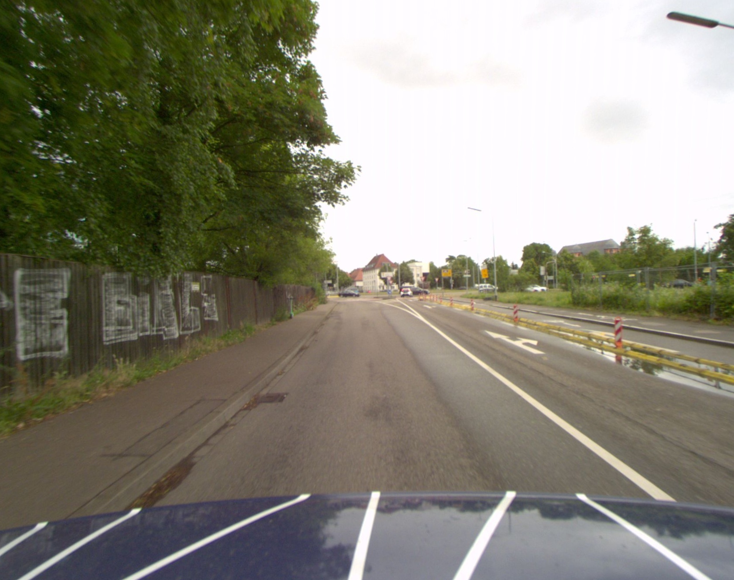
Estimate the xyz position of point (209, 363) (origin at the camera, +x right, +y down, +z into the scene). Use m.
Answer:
(-3.59, 1.68, 9.20)

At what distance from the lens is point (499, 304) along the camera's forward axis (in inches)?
1265

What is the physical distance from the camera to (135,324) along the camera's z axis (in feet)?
25.5

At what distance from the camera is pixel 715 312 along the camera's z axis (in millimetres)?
12980

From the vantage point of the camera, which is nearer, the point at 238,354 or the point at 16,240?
the point at 16,240

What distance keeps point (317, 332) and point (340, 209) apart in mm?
6846

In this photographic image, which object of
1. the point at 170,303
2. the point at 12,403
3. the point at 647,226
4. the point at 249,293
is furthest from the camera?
the point at 647,226

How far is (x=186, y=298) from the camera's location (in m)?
9.79

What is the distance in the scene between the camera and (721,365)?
7.89 metres

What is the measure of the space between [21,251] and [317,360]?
6.03 m

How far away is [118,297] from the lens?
728cm

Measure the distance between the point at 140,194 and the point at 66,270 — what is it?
2.29 meters

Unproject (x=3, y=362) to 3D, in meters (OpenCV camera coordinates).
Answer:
(-4.54, 0.91, 5.12)

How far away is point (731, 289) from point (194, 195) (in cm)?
1637

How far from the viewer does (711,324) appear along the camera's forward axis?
490 inches

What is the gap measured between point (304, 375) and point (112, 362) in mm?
3393

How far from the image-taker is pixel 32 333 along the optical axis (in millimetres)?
5526

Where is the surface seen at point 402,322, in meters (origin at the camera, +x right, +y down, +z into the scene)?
(1.76, 1.57, 19.51)

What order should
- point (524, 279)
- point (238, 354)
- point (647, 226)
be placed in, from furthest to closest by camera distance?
point (524, 279) > point (647, 226) > point (238, 354)

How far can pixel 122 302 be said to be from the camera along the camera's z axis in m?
7.35

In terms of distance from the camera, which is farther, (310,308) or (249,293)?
(310,308)

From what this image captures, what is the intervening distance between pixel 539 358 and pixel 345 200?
6.49 metres

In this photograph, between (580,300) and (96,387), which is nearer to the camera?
(96,387)
